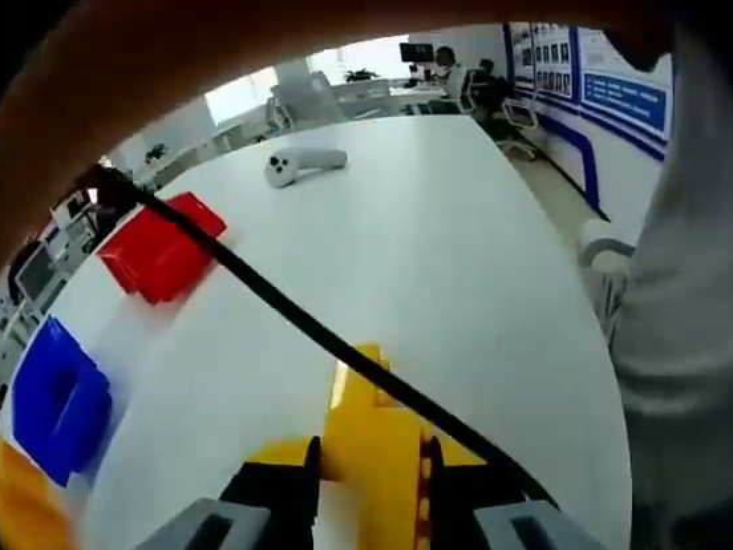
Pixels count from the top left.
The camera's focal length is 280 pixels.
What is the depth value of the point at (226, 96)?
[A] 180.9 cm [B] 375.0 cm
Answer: [B] 375.0 cm
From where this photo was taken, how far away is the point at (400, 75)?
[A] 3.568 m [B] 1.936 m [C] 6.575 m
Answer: [A] 3.568 m
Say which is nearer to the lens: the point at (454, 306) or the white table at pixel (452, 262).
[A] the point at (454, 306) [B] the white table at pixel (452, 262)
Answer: [A] the point at (454, 306)
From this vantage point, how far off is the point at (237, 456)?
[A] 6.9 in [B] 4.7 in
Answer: [B] 4.7 in
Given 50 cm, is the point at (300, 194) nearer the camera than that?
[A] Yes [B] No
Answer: [A] Yes
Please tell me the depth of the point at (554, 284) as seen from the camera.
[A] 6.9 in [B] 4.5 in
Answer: [A] 6.9 in
